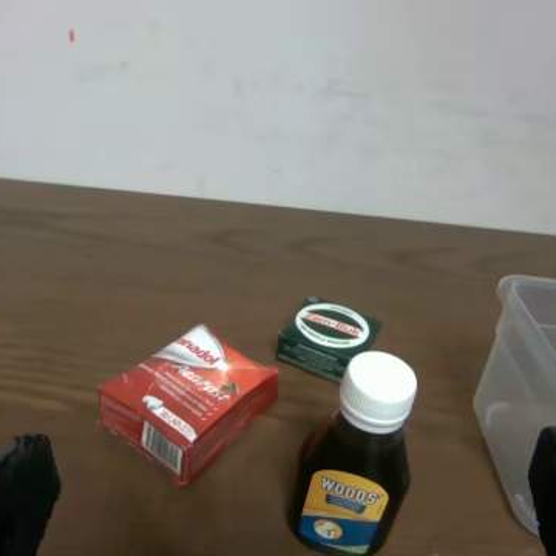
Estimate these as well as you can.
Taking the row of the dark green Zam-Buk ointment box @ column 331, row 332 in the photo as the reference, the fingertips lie below it.
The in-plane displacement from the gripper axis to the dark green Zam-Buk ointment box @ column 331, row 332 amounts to 3.6 centimetres right and 12.7 centimetres down.
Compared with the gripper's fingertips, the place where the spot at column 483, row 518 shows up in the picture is lower.
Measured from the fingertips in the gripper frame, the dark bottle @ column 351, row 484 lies 3.1 centimetres right, 10.7 centimetres down and 8.8 centimetres forward.
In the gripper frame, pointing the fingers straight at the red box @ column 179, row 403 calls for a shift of 5.7 centimetres left and 11.4 centimetres down.
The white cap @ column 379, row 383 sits 11.6 centimetres from the gripper's fingertips.
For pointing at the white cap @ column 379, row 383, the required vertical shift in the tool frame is down.
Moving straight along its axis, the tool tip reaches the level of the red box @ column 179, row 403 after 15.1 centimetres.
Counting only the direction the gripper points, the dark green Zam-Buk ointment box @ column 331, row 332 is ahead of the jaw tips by 24.5 centimetres.
